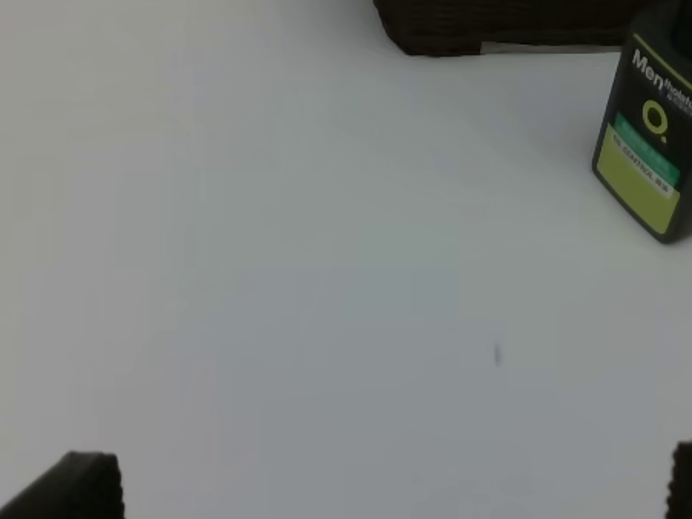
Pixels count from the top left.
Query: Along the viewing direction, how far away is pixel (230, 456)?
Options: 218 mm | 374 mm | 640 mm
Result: 374 mm
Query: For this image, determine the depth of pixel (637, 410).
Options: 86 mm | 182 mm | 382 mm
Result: 382 mm
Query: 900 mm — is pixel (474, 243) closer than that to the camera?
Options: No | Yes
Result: Yes
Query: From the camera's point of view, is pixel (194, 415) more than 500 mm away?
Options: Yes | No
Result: No
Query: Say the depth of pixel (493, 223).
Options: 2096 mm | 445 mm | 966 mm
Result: 445 mm
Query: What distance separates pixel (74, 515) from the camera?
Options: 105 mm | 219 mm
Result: 105 mm
